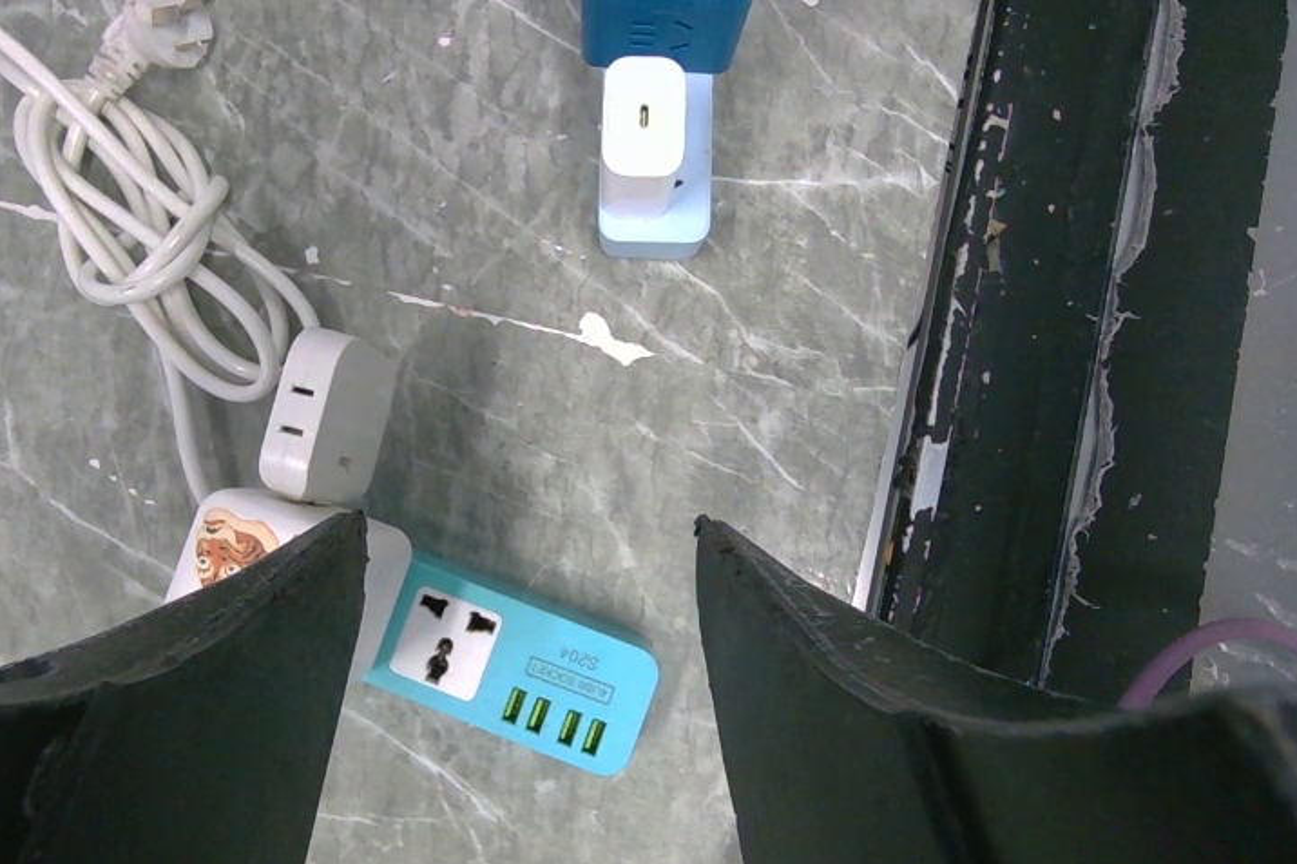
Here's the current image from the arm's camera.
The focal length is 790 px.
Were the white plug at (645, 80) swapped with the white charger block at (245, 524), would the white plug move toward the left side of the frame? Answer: yes
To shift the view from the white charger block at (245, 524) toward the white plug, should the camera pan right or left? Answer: right
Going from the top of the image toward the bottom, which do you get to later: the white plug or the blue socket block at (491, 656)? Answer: the blue socket block
